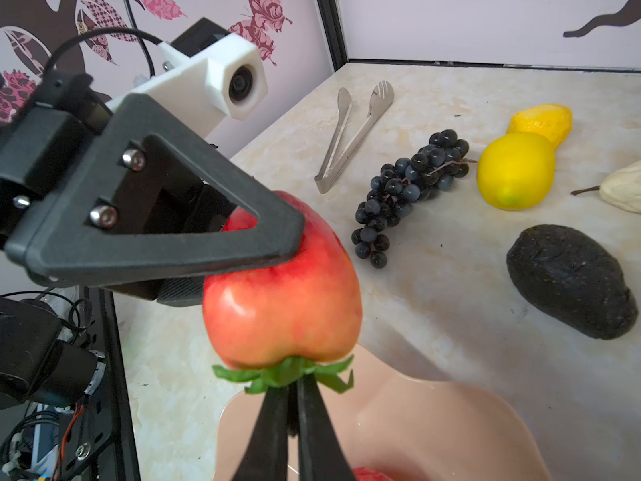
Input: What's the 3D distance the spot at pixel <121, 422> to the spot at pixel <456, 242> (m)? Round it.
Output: That's roughly 0.42 metres.
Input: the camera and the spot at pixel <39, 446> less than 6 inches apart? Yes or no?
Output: no
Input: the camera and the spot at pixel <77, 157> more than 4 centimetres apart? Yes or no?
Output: yes
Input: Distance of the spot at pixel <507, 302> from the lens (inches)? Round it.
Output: Maybe 10 inches.
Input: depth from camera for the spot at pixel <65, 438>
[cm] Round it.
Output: 29 centimetres from the camera.
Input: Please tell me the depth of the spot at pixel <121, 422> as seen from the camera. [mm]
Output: Roughly 297 millimetres.
